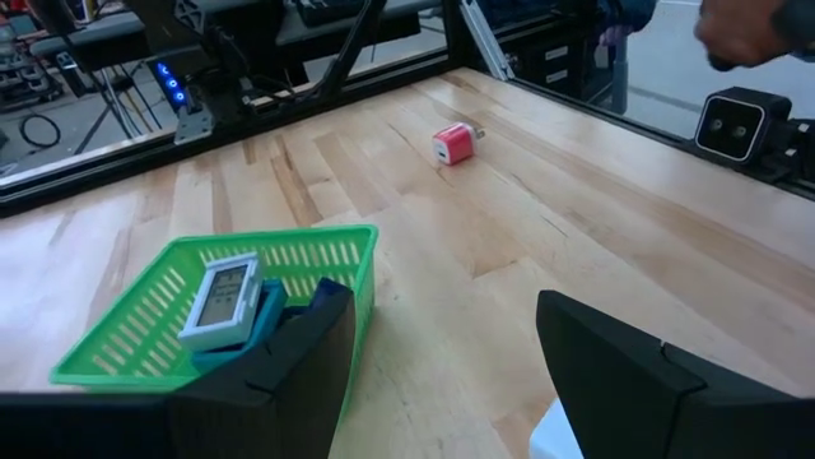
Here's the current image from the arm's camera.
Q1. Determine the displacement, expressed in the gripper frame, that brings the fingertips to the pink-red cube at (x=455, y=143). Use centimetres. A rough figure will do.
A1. That's 3cm right, 0cm up and 31cm forward.

